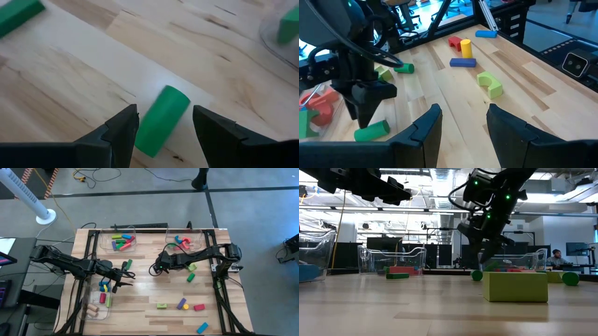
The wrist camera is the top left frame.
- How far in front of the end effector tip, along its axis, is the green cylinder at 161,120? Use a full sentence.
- Only counting the approach direction, the green cylinder at 161,120 is forward of the fingertip plane by 1.6 centimeters.
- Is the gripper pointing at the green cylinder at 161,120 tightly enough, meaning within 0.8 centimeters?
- no
